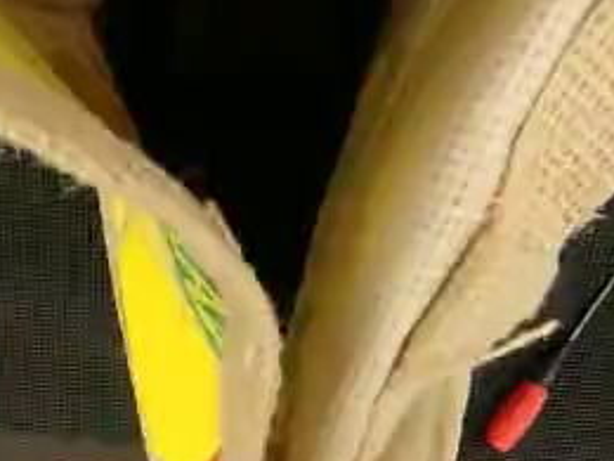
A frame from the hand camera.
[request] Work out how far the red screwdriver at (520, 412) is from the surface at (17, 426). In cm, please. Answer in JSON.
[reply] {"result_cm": 44.2}
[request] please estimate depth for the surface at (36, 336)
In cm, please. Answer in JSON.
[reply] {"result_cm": 46.7}
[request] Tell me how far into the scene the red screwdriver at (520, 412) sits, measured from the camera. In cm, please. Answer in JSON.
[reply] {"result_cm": 45.7}
